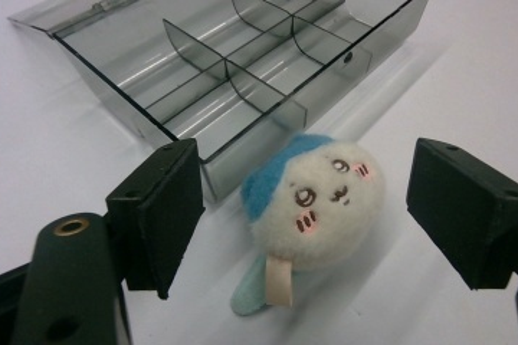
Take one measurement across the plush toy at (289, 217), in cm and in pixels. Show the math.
True span ≈ 4.9 cm
Edge pixels: (251, 174), (329, 264)
Apparent span = √((329 - 251)² + (264 - 174)²) = 119 px
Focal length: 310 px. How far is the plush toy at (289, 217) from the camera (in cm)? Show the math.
Distance from the camera = focal length · true span / apparent span = 310 · 4.9 / 119 = 12.8 cm
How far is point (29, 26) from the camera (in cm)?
24.1
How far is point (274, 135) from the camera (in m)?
0.147
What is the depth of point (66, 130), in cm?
18.4
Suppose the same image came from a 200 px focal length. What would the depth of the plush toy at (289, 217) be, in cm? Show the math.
Distance from the camera = focal length · true span / apparent span = 200 · 4.9 / 119 = 8.2 cm
